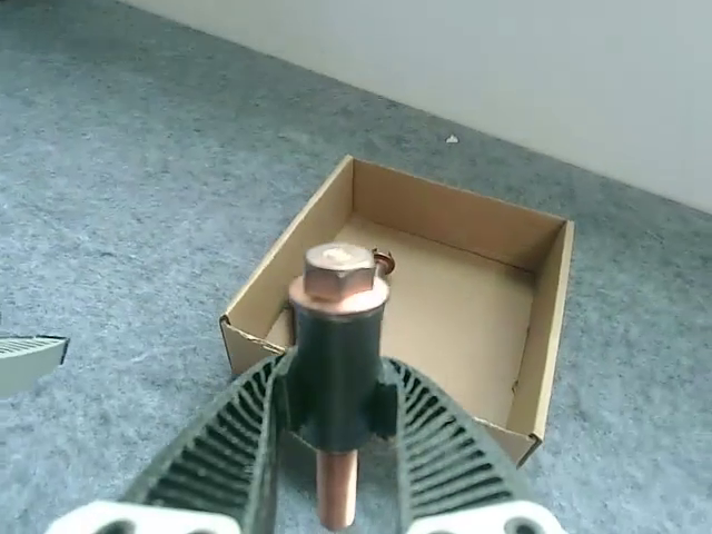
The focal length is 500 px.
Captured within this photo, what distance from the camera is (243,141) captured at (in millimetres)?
424

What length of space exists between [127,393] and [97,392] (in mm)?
15

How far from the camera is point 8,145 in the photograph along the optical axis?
394 mm

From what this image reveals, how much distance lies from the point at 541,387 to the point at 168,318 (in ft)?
0.675

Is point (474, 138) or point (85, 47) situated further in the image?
point (85, 47)

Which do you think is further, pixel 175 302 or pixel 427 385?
pixel 175 302

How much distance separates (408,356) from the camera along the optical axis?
0.286m

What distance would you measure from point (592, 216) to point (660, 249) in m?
0.053

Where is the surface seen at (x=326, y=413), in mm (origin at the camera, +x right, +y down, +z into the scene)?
(-10, 33, 113)

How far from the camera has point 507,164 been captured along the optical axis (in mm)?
432

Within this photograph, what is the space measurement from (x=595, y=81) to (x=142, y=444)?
0.392 meters

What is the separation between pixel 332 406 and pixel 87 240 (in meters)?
0.283

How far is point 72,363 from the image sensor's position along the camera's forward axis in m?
0.266

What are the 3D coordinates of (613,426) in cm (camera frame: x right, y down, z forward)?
(13.0, 8.5, 26.8)

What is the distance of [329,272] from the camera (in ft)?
0.337

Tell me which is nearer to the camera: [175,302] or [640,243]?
[175,302]

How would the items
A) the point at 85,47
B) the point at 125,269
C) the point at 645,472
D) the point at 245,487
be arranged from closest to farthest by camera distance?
the point at 245,487 < the point at 645,472 < the point at 125,269 < the point at 85,47

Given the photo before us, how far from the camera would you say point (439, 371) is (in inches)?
11.06

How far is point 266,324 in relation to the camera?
28.1cm

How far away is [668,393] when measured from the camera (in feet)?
0.937

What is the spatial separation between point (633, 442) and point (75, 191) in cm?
39.1

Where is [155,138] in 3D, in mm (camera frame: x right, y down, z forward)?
(-177, -106, 416)

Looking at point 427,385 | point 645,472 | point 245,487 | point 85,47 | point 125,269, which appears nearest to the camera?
point 245,487
